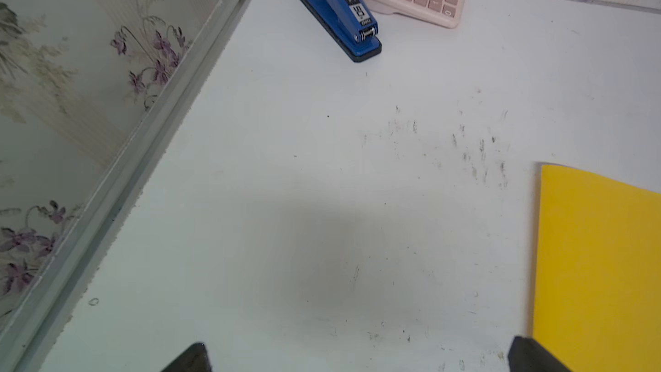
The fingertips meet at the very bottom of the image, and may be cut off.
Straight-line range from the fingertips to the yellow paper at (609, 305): twenty-two centimetres.
